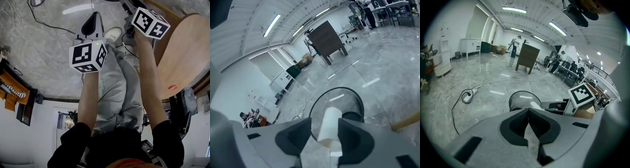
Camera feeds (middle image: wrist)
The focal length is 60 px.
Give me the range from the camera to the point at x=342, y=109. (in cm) Approx. 36.7 cm.
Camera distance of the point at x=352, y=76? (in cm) Approx. 60.7 cm.
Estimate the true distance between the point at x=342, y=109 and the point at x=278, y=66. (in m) Approx. 4.203 m.
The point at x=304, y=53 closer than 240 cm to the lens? No.
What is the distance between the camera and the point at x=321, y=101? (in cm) Approx. 32.1 cm.
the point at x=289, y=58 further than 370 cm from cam Yes.
